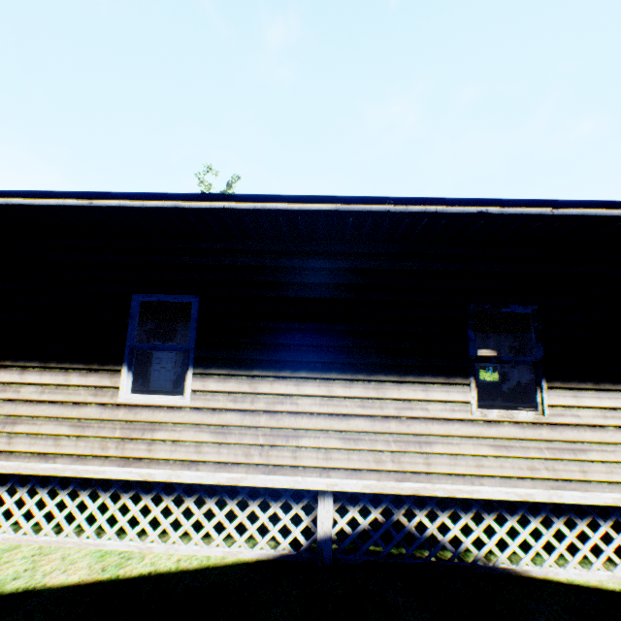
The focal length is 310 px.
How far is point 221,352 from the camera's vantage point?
4.56 metres

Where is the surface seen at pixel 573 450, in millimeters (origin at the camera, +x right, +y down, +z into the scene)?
(3556, 1893, 4191)

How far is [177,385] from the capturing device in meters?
14.4

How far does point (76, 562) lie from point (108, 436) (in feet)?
4.91

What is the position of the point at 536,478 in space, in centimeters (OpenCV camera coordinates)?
(302, 225, 415)

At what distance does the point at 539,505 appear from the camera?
419cm

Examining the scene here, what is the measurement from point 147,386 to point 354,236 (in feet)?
44.6

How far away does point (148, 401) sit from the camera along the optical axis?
4.47 meters

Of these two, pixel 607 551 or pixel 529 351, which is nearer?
pixel 607 551

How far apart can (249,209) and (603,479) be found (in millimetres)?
5751

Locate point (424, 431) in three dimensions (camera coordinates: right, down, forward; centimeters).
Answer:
(158, 167, 429)

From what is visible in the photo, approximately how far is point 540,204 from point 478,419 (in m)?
2.83

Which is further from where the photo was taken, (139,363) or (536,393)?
(139,363)

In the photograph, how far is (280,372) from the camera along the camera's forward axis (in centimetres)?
449

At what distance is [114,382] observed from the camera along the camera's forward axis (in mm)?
4543

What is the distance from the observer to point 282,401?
4.42m

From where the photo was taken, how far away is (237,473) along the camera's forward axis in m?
4.27

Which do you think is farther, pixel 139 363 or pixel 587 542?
pixel 139 363

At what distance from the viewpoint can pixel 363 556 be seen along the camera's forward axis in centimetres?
417

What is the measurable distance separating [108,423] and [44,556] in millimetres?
1732

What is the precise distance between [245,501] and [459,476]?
3.86 meters
